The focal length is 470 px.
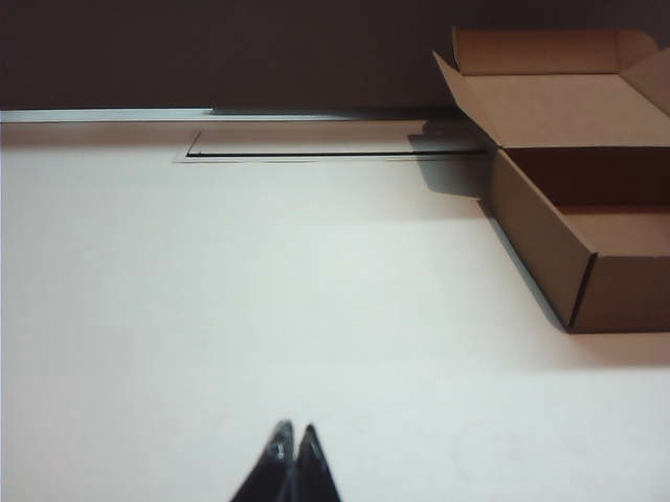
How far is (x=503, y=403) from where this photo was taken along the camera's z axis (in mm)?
273

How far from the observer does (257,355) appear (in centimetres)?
30.5

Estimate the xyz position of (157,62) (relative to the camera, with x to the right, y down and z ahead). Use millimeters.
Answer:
(-254, -259, 651)

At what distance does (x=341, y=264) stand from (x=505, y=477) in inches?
7.98

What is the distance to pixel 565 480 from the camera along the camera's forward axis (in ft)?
0.769

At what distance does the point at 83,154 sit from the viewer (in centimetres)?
59.1

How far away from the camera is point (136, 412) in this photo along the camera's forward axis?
0.268 m

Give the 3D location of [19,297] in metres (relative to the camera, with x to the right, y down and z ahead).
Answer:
(-0.241, 0.034, 0.355)

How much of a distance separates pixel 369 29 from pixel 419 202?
0.289 metres

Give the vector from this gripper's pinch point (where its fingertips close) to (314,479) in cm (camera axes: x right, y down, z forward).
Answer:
(0.4, 0.0, -1.5)

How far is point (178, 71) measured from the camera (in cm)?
65.9

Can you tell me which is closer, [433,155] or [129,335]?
[129,335]

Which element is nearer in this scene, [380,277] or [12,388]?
[12,388]

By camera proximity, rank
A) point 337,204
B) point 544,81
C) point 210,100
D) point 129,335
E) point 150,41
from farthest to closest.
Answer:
point 210,100
point 150,41
point 544,81
point 337,204
point 129,335

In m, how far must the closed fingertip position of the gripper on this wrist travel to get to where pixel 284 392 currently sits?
0.192

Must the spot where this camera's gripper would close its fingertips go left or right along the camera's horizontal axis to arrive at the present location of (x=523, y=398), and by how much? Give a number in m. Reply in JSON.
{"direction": "right", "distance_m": 0.113}

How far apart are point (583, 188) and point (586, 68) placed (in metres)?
0.215

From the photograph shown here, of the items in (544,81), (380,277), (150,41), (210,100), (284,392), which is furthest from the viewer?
(210,100)

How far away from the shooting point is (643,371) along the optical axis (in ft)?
0.964

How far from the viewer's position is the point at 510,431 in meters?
0.258

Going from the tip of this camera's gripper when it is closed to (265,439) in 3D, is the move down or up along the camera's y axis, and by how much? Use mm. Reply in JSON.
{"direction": "down", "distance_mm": 62}

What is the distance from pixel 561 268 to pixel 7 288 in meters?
0.407

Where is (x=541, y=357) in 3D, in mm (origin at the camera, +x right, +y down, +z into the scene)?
(126, 67, 304)

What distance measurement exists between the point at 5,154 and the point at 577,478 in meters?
0.687

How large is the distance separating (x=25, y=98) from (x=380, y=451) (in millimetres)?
712

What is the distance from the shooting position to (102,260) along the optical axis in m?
0.394

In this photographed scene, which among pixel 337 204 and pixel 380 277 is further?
pixel 337 204
